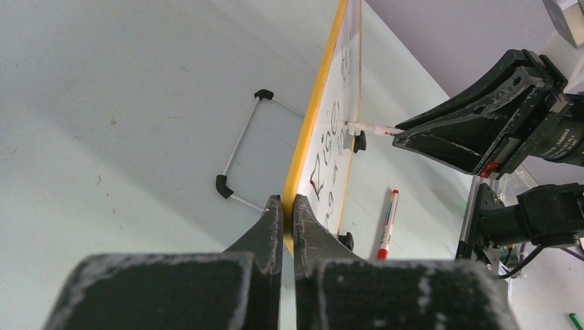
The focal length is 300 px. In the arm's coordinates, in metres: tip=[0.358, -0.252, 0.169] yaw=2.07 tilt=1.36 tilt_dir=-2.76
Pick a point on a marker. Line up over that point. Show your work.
Marker: pixel (383, 249)
Going straight down, the gripper lands at: (207, 254)
Gap right in the picture ~ 0.225 m
Gap up in the picture ~ 0.024 m
Picture right, in the arm's axes = (cos(yaw), sin(yaw)) = (cos(2.07), sin(2.07)) = (-0.479, 0.878)
Picture up, in the arm's axes = (-sin(yaw), cos(yaw)) = (-0.878, -0.479)
Move = gap right * picture right + gap up * picture up = 0.225 * (-0.479, 0.878) + 0.024 * (-0.878, -0.479) = (-0.129, 0.186) m
Target = tip + move = (0.358, -0.252) + (-0.129, 0.186) = (0.229, -0.066) m
Distance to move = sqrt((-0.129)**2 + 0.186**2) = 0.226 m
Lined up before the move (within 0.02 m)? 0.226 >= 0.02, so no
